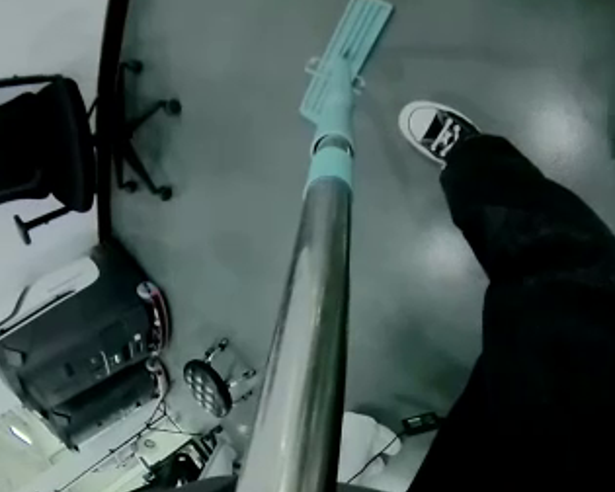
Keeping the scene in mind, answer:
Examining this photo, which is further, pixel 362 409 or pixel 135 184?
pixel 135 184

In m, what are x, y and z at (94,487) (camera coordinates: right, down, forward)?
(-2.542, 2.730, 2.173)

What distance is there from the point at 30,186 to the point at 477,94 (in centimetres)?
169.8

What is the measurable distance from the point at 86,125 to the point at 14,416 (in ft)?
22.269

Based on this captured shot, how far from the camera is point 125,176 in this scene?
1507 mm

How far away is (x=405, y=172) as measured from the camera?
750mm

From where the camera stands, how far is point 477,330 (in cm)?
72.1

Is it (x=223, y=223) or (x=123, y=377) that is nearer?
(x=223, y=223)

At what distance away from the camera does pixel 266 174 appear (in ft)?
3.305

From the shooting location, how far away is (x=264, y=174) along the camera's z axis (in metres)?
1.013

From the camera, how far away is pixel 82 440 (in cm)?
160.4

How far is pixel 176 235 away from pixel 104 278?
2.186ft

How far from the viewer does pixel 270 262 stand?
1.103 metres

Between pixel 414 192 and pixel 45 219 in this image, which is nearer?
pixel 414 192

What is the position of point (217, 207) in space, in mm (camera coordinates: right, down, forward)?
(-360, -163, 1190)

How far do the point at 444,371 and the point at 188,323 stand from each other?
4.568ft

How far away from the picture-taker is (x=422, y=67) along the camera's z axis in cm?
65.9

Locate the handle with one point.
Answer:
(303,336)
